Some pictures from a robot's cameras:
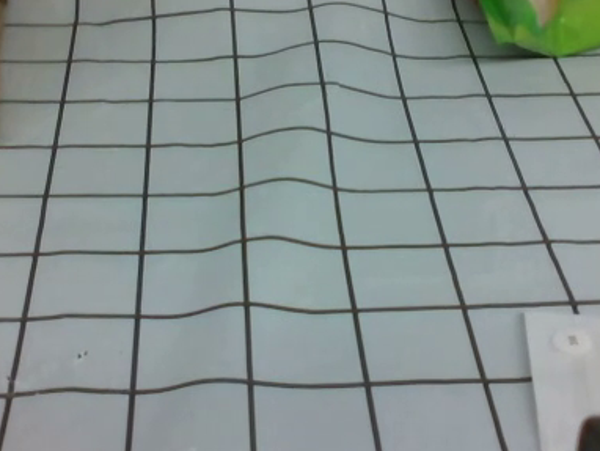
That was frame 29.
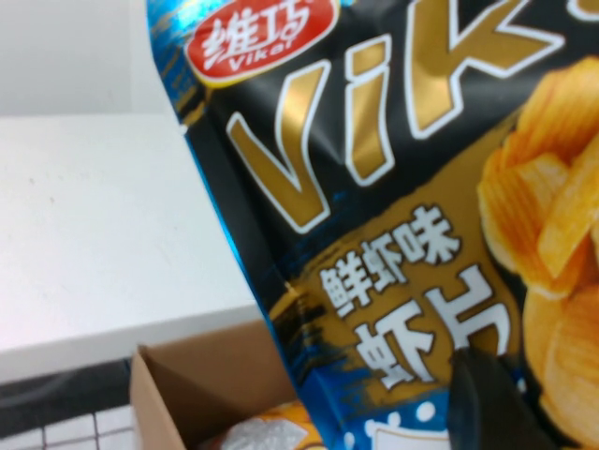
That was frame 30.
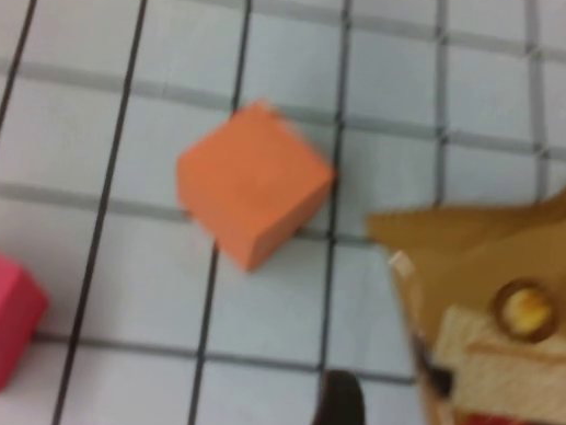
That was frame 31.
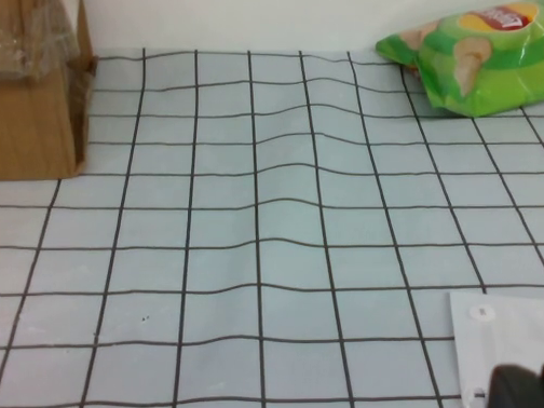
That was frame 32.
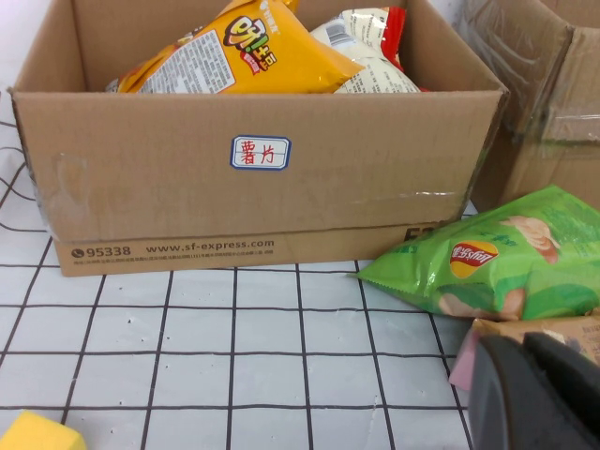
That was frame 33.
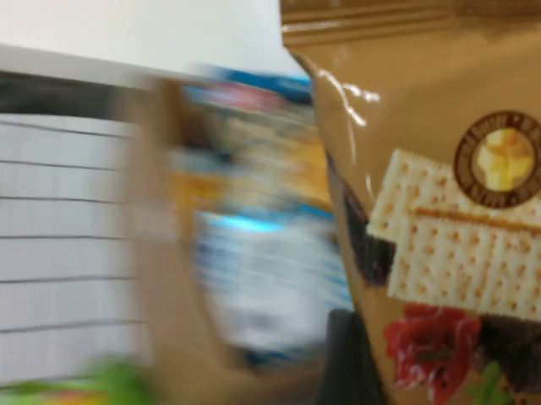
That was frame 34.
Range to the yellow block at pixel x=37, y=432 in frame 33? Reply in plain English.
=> It's roughly 28.5 cm from the lens.
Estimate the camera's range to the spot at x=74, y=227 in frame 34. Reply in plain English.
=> Roughly 49.4 cm from the viewpoint.
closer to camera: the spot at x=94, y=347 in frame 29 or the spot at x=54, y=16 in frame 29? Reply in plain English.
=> the spot at x=94, y=347 in frame 29
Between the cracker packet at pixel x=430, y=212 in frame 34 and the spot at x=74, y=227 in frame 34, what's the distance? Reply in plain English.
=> It comes to 45.9 cm.
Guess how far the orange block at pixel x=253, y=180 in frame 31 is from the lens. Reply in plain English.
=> Around 19.7 cm.
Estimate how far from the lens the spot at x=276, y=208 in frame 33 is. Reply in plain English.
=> I'd say 40.3 cm.
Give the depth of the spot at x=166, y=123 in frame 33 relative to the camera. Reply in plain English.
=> Approximately 33.7 cm.
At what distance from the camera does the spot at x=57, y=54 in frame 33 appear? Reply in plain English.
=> 41.6 cm from the camera.
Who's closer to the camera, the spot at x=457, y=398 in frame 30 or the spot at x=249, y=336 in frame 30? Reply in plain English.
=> Closer: the spot at x=457, y=398 in frame 30
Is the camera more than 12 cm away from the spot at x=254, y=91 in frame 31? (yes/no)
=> Yes
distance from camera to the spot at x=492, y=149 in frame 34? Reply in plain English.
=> Around 8.5 cm.
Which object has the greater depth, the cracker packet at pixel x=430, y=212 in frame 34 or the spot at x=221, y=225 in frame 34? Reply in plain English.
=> The spot at x=221, y=225 in frame 34 is further.
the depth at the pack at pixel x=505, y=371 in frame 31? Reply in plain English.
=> Roughly 19.7 cm from the viewpoint.
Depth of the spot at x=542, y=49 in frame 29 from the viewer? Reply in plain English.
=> Estimated at 56.2 cm.
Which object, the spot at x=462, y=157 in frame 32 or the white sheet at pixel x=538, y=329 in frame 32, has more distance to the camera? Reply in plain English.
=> That would be the spot at x=462, y=157 in frame 32.
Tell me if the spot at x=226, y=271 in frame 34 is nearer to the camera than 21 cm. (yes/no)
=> No
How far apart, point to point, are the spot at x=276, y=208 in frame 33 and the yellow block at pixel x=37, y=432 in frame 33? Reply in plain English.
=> About 20.2 cm apart.
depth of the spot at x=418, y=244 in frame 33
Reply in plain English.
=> 41.6 cm, roughly.
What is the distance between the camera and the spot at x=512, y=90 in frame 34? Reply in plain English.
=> Its depth is about 8.6 cm.
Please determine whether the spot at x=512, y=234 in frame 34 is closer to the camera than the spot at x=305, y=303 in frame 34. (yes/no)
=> Yes
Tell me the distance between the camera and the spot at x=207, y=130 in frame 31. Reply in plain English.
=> The depth is 23.5 cm.
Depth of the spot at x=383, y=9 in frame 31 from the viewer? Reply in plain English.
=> Looks like 26.6 cm.
